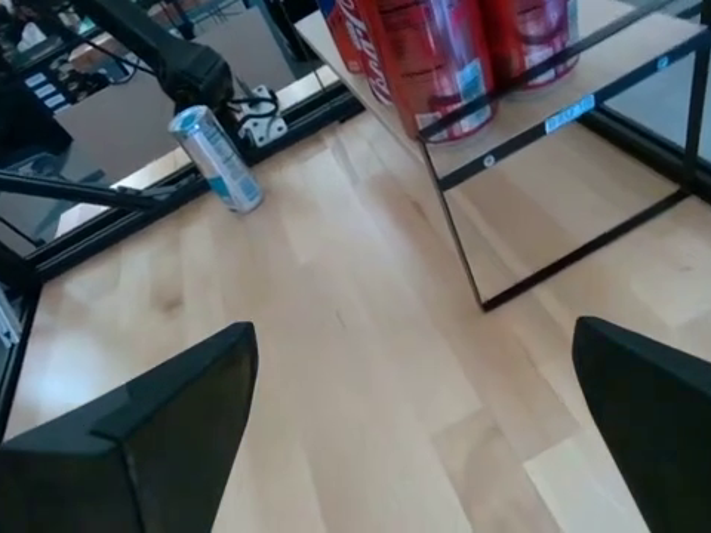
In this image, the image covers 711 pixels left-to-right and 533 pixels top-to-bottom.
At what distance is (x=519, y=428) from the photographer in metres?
0.33

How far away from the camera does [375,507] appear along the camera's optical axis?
333 mm

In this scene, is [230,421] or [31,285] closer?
[230,421]

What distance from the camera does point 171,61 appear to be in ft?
2.01

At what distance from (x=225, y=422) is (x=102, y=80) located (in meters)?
2.14

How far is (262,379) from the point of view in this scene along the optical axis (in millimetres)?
445

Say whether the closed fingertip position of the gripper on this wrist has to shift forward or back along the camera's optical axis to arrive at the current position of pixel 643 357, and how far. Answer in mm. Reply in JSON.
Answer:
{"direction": "back", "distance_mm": 26}

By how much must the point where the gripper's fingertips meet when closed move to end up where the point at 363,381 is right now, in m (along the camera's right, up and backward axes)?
(-0.006, -0.077, -0.293)

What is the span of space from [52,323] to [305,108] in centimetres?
46.5

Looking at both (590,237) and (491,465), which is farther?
(590,237)

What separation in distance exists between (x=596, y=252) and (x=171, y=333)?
43.8 cm

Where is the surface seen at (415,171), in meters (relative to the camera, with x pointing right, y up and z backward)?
(0.070, 0.111, -0.559)

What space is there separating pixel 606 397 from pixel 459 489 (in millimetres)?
260

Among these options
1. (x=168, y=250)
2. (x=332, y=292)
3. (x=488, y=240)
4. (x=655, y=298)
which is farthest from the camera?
(x=168, y=250)

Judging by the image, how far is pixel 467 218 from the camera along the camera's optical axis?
18.81 inches

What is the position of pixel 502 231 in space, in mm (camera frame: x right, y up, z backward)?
(138, 33, -448)

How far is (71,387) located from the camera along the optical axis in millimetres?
544

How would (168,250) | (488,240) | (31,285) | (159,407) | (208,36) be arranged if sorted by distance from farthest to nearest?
(208,36), (31,285), (168,250), (488,240), (159,407)

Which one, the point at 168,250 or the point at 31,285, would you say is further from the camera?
the point at 31,285

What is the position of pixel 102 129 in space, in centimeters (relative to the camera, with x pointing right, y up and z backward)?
(-100.8, 54.8, -193.8)

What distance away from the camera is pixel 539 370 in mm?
350

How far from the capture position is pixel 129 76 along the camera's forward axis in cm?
181.9

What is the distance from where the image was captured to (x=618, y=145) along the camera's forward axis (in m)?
0.46

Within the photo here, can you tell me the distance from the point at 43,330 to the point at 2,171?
0.697 feet

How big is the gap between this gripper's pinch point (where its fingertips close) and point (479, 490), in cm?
25.2

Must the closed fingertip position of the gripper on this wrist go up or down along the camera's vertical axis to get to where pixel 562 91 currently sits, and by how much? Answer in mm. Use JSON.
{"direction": "up", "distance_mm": 131}

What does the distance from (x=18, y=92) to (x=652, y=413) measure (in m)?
2.34
